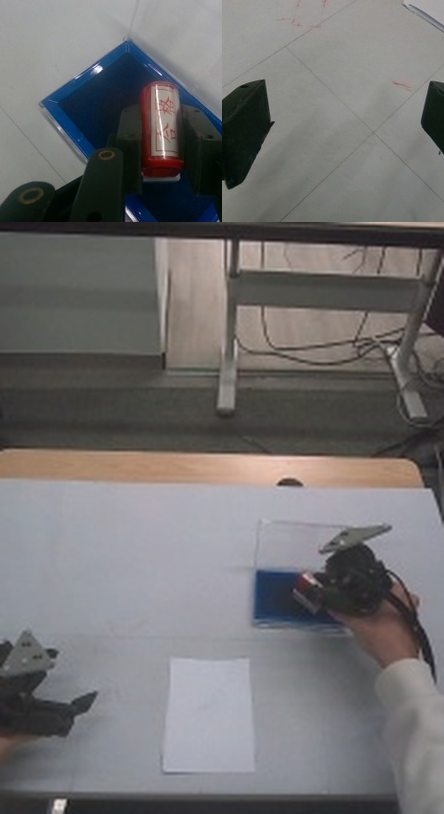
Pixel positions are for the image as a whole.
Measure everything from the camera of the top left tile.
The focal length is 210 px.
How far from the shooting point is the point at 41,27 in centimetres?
20.3

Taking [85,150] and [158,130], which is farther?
[85,150]

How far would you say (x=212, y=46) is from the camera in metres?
0.171

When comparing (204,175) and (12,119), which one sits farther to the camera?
(12,119)

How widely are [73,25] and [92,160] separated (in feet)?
0.541

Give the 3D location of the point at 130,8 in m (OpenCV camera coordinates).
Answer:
(0.020, -0.100, 0.200)

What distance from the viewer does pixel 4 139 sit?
0.163 metres

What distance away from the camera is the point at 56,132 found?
0.524 ft

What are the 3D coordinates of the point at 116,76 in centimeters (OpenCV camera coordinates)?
(0.5, -2.6, 15.5)

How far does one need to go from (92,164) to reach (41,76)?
0.133 meters

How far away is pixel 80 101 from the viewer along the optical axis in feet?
0.492

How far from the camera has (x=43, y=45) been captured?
0.194 meters

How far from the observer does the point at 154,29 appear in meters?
0.187

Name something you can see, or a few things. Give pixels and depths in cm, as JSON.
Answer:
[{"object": "blue ink pad case", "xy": [98, 99], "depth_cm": 14.9}, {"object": "red cylindrical stamp", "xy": [159, 127], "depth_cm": 8.9}]

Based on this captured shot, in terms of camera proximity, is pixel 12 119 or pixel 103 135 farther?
pixel 12 119

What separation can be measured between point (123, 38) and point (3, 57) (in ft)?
0.347

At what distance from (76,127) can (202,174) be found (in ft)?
0.300

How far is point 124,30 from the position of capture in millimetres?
190
